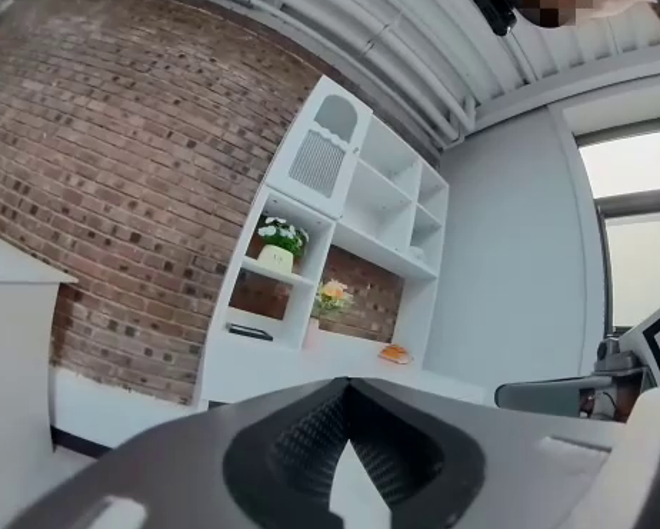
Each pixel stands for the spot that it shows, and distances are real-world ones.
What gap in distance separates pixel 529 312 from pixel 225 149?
1.76m

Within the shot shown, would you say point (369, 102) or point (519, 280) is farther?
point (369, 102)

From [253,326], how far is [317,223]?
1.600 ft

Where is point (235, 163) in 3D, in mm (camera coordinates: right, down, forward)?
(-450, -474, 937)

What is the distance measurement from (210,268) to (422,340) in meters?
1.10

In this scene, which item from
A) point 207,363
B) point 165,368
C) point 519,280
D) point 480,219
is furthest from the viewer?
point 480,219

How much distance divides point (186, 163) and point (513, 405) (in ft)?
3.93

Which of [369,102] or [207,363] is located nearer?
[207,363]

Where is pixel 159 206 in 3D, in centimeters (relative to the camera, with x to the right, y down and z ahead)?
(-70.8, -24.3, 76.6)

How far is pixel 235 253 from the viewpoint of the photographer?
63.2 centimetres

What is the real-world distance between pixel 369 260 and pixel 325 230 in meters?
0.46

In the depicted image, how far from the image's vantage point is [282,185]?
2.329 ft

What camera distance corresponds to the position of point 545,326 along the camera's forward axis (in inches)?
30.77

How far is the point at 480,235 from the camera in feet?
4.20

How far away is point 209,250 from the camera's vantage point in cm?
86.5

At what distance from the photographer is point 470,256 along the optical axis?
1298mm

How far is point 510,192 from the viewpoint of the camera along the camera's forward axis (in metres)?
1.17

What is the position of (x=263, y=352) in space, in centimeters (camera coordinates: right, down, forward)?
(-18.8, 24.4, 56.7)

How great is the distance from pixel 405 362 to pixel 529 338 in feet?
2.29

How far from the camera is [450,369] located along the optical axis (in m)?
1.14

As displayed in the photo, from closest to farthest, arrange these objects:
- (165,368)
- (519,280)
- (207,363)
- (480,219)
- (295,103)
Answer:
(207,363) < (165,368) < (519,280) < (295,103) < (480,219)

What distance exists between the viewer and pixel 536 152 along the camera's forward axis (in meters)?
1.05
